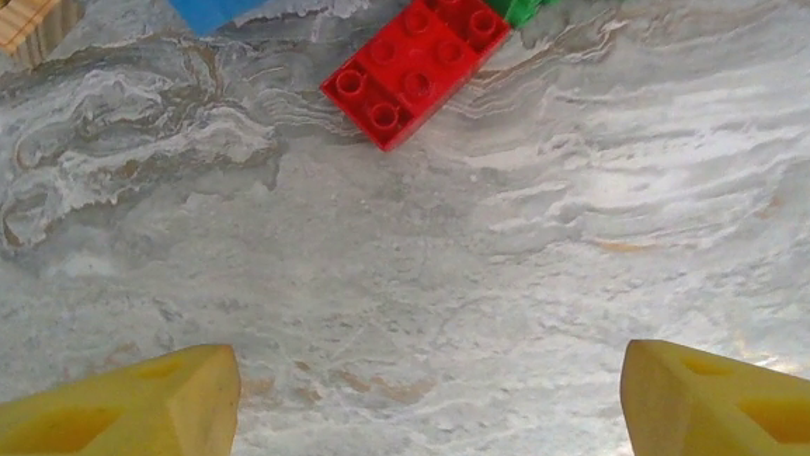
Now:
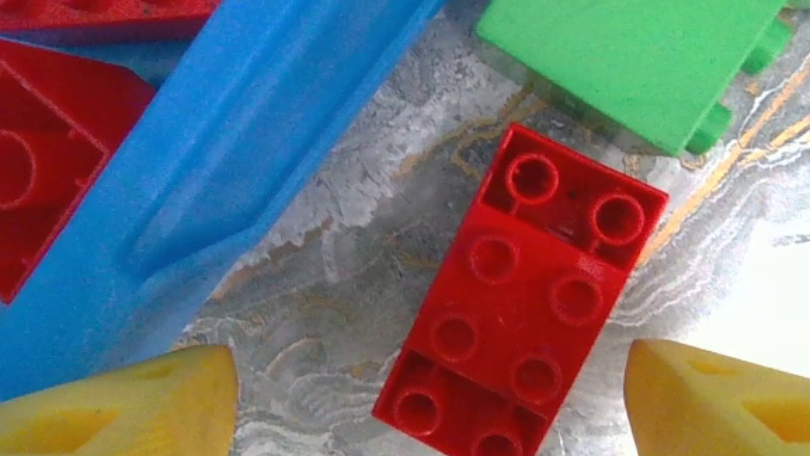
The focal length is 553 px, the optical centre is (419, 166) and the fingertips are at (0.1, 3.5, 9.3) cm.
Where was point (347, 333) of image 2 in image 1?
[309, 72]
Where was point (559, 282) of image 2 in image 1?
[445, 42]
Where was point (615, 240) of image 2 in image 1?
[479, 31]
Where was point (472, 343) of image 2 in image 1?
[392, 57]
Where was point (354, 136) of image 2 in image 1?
out of view
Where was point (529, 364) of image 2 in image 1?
[418, 76]
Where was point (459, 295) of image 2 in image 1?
[393, 36]
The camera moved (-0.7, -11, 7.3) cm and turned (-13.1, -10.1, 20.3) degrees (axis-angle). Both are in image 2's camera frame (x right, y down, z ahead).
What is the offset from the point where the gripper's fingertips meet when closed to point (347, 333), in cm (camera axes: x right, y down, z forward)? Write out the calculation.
Same point in image 1: (309, 72)
Lens distortion: small
Without the rotation = (309, 72) rotated by (13.1, 10.1, -20.3) degrees = (353, -30)
Disparity in y = -30 − 333 = -363 px
Pixels from centre = -30 − 166 = -196 px
Depth = (focal length × move down − pixels from centre × move ahead) / disparity = (553 × (-11) − (-196) × 7.3) / (-363) = (-6083 − (-1430.8)) / (-363) = -4652.2 / (-363) = 12.8 cm
Right of the camera = (x − centre x) × depth / focal length = (347 − 419) × 12.8 / 553 = -1.7 cm
Down from the camera = (y − centre y) × depth / focal length = (333 − 166) × 12.8 / 553 = 3.9 cm
From the fingertips = (right, down, depth) − fingertips = (-1.7, 3.9, 12.8) − (0.1, 3.5, 9.3) = (-1.8, 0.4, 3.5) cm
Is that point where the fingertips would close? no
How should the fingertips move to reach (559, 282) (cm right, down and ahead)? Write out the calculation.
Same point in image 1: (445, 42)
Lens distortion: small
Without the rotation = (445, 42) rotated by (13.1, 10.1, -20.3) degrees = (476, -121)
Disparity in y = -121 − 282 = -403 px
Pixels from centre = -121 − 166 = -287 px
Depth = (focal length × move down − pixels from centre × move ahead) / disparity = (553 × (-11) − (-287) × 7.3) / (-403) = (-6083 − (-2095.1)) / (-403) = -3987.9 / (-403) = 9.9 cm
Right of the camera = (x − centre x) × depth / focal length = (559 − 419) × 9.9 / 553 = 2.5 cm
Down from the camera = (y − centre y) × depth / focal length = (282 − 166) × 9.9 / 553 = 2.1 cm
From the fingertips = (right, down, depth) − fingertips = (2.5, 2.1, 9.9) − (0.1, 3.5, 9.3) = (2.4, -1.4, 0.6) cm
Is that point where the fingertips would close? maybe
